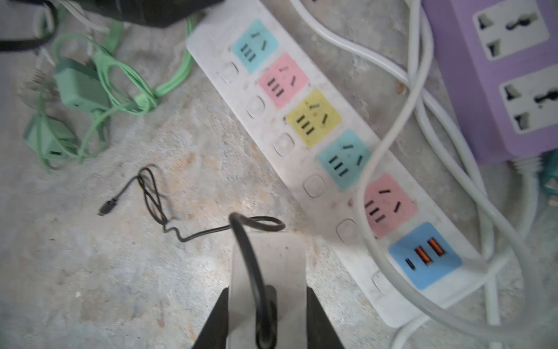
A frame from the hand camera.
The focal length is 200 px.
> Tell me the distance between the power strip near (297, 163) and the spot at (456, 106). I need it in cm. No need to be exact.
Approx. 14 cm.
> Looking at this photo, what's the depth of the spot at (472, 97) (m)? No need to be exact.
Approx. 0.14 m.
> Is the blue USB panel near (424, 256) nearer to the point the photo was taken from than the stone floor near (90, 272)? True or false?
True.
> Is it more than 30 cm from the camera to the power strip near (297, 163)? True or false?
False.
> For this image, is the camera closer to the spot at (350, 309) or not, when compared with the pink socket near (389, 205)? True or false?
False.
